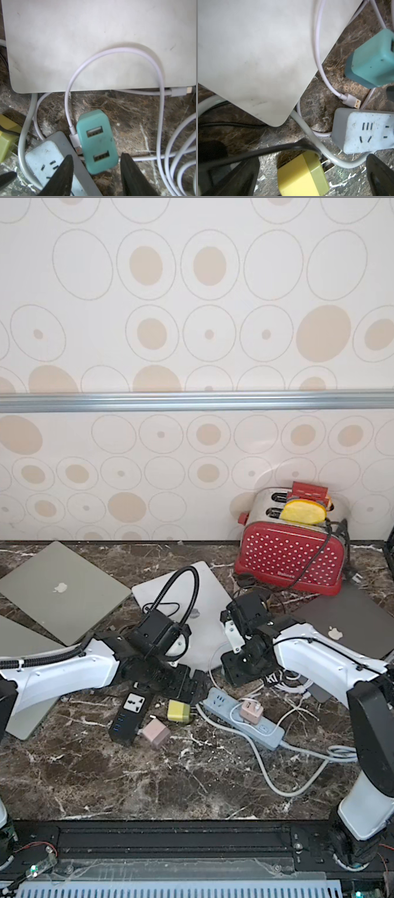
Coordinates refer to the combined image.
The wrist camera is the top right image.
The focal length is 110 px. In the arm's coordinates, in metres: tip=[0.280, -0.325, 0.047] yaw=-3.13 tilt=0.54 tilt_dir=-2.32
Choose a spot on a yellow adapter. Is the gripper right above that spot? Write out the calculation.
Yellow adapter: at (301, 174)
Where the gripper would land: (299, 141)
Offset right in the image ~ -0.005 m
Offset up in the image ~ -0.019 m
Image right, in the arm's axes = (cos(yaw), sin(yaw)) = (cos(-3.13), sin(-3.13)) = (-1.000, -0.012)
Image up, in the arm's axes = (-sin(yaw), cos(yaw)) = (0.012, -1.000)
Move = offset right * image right + offset up * image up = -0.005 * (-1.000, -0.012) + (-0.019) * (0.012, -1.000) = (0.005, 0.019) m
Target = tip + move = (0.280, -0.325) + (0.005, 0.019) = (0.285, -0.306) m
Distance to move = sqrt(0.005**2 + 0.019**2) = 0.01965 m
Lined up (within 0.02 m)? 0.01965 < 0.02, so yes
